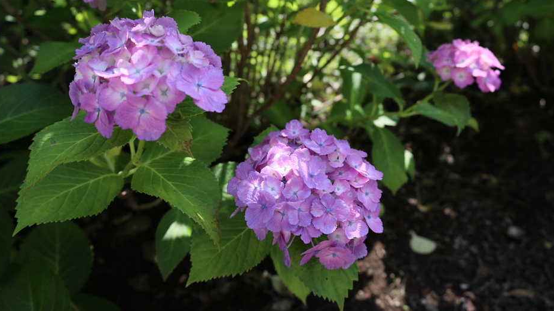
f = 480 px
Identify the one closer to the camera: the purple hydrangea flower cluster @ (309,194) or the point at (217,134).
The purple hydrangea flower cluster @ (309,194).
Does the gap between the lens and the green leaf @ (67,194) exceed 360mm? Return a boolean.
True
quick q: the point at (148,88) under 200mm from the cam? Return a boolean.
False
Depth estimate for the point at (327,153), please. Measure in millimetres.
Approx. 450mm.
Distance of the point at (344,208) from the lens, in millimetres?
Approx. 424mm.
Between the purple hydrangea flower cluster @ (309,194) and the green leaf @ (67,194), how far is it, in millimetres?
Approx. 235mm.
